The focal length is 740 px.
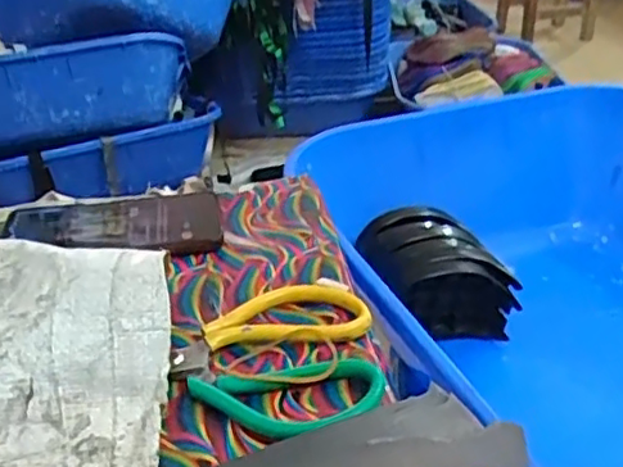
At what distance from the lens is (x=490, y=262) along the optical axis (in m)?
0.758

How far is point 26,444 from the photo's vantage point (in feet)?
1.268

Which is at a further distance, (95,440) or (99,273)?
(99,273)

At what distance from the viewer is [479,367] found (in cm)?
77.5

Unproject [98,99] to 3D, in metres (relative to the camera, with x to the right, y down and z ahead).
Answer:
(-0.459, -0.289, 1.583)

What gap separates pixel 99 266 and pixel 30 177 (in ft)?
4.084

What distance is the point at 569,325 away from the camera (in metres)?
0.840

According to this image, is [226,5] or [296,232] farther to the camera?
[226,5]

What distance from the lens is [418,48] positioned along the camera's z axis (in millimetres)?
2832

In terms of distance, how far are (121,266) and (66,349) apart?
59mm

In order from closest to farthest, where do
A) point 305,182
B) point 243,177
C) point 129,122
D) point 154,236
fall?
point 154,236
point 305,182
point 129,122
point 243,177

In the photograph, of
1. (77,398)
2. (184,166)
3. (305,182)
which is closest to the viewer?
(77,398)

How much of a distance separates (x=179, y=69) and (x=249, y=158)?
551 mm

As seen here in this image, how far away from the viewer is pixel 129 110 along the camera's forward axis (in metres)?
1.607

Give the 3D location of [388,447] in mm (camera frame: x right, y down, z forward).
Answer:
(38, 106, 369)

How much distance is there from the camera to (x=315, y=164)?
2.677 ft

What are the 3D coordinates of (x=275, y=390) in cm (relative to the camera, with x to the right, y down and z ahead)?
(-2.0, 8.9, 41.8)

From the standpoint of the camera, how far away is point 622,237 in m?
0.912

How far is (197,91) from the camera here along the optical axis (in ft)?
6.404

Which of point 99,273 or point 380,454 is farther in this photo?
point 99,273

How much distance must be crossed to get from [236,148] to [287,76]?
280mm

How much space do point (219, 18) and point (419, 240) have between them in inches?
52.62

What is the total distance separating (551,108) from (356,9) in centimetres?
142.7
